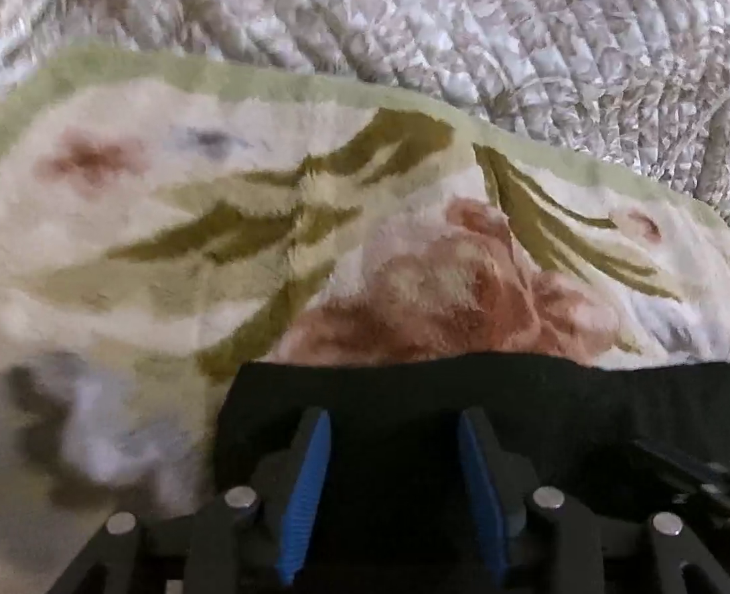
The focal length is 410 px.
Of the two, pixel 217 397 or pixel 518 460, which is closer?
pixel 518 460

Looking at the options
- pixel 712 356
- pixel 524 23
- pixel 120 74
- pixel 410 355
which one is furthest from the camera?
pixel 524 23

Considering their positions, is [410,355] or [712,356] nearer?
[410,355]

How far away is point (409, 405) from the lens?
13.5 cm

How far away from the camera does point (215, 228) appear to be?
0.632 feet

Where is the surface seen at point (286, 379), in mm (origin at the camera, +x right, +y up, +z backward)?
(-29, -30, -146)

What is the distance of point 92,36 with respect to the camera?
266 mm

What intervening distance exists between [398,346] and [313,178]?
11.7cm

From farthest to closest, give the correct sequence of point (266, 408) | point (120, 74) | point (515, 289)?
1. point (120, 74)
2. point (515, 289)
3. point (266, 408)

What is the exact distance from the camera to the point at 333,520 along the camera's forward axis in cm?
11.3

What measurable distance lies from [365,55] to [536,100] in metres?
0.195

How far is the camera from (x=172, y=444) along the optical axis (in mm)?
129

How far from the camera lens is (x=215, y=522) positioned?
7.1 cm

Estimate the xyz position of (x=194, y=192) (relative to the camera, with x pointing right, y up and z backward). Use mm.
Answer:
(-91, 56, -201)

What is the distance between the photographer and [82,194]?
0.567 ft

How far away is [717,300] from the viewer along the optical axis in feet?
1.100

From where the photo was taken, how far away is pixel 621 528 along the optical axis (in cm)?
6.3

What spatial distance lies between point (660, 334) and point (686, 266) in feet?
0.528

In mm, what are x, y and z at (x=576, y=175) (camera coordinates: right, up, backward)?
(226, 134, -389)

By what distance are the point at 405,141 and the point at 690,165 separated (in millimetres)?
529

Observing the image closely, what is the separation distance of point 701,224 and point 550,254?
1.348 feet

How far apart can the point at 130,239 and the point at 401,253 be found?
13.6cm

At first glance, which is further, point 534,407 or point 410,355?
point 410,355
